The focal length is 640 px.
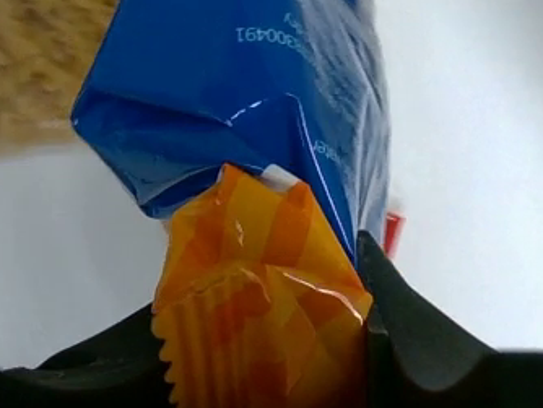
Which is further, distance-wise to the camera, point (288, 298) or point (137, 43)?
point (137, 43)

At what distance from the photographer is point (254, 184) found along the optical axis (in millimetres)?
90

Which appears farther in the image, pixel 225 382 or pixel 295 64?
pixel 295 64

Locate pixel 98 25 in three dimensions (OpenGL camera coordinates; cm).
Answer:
(-6.6, 6.9, -24.8)

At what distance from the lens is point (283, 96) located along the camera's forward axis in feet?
0.338

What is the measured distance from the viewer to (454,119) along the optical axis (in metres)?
0.359

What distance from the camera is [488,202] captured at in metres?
0.380

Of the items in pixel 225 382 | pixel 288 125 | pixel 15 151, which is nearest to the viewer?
pixel 225 382

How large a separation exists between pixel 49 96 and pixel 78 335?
0.381ft

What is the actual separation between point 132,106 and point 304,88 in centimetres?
2.9

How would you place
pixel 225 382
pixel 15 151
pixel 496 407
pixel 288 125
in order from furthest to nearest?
1. pixel 15 151
2. pixel 288 125
3. pixel 225 382
4. pixel 496 407

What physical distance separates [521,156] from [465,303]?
97 millimetres

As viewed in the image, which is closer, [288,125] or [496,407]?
[496,407]

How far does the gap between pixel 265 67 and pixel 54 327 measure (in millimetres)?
233

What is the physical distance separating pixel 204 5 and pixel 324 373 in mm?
65

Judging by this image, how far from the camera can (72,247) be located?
298mm

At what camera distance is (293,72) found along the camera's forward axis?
0.346 feet

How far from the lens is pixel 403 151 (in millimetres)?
351

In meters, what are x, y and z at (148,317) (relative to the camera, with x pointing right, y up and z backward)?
(-0.017, -0.016, -0.093)

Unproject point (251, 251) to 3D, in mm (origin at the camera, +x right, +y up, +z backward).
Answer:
(-3, -6, -86)

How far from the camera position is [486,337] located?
40.1 centimetres

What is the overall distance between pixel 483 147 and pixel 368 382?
1.049 feet

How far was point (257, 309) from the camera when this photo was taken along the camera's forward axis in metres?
0.078
